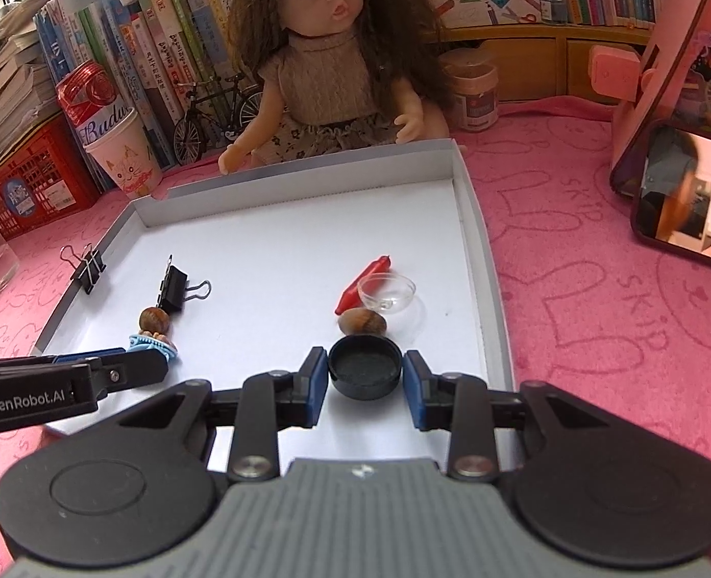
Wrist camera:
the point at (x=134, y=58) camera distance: 0.353 metres
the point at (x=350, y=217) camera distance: 0.268 metres
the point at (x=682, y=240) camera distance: 0.172 metres
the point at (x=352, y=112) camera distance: 0.298 metres
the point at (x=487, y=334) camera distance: 0.169 metres
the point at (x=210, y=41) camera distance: 0.361 metres
